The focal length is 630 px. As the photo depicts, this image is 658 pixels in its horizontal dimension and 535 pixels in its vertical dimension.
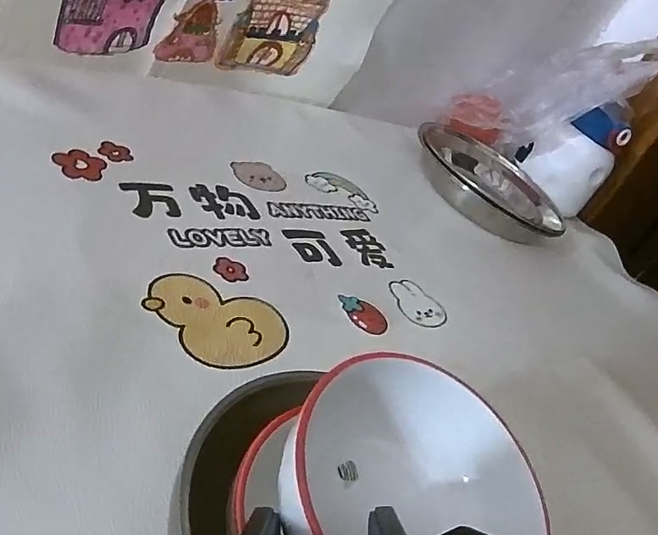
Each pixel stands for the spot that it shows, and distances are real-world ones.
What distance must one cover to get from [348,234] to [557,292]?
22.5cm

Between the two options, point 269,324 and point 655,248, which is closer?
point 269,324

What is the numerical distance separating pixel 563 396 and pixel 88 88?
1.297 feet

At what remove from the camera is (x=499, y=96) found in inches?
26.38

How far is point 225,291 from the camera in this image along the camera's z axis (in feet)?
1.05

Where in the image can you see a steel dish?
(489, 195)

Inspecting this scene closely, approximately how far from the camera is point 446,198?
1.863 feet

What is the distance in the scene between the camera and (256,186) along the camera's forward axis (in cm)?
42.0

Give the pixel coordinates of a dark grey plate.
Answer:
(206, 466)

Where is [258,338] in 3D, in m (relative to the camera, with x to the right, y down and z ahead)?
(-0.034, 0.034, 0.305)

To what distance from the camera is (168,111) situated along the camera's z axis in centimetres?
44.3

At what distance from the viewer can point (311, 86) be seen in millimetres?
578

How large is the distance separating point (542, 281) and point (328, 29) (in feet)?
0.96

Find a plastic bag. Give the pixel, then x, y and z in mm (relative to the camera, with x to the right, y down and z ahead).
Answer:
(574, 76), at (250, -204, 603)

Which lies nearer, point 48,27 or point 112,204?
point 112,204

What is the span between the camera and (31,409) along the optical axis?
210 mm

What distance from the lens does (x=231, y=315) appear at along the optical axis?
30.8 cm

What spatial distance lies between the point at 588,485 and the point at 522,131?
40.7cm

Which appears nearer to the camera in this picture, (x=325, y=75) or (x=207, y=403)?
(x=207, y=403)

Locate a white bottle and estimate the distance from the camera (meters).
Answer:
[574,169], 0.677 meters

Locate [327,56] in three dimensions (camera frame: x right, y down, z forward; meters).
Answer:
(-0.001, -0.195, 0.563)
